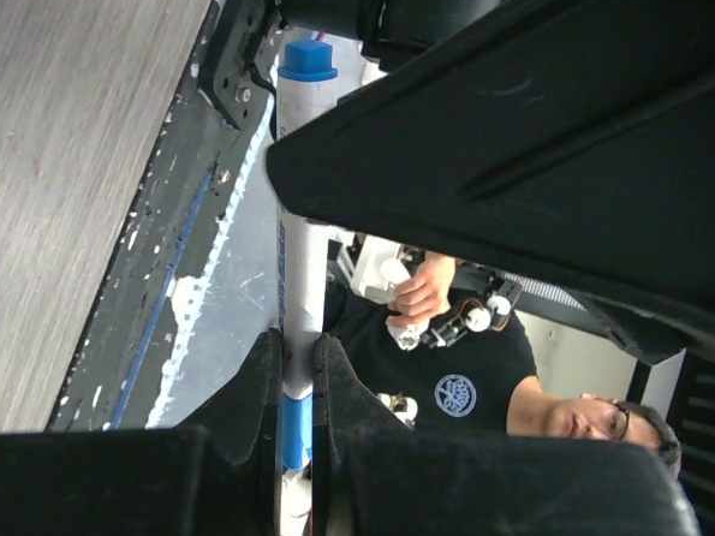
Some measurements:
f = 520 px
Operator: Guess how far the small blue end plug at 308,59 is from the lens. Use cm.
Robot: ~9.0 cm
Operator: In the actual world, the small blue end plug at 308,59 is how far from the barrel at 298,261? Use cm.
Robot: ~4.4 cm
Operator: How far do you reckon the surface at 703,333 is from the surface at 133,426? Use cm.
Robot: ~32.7 cm
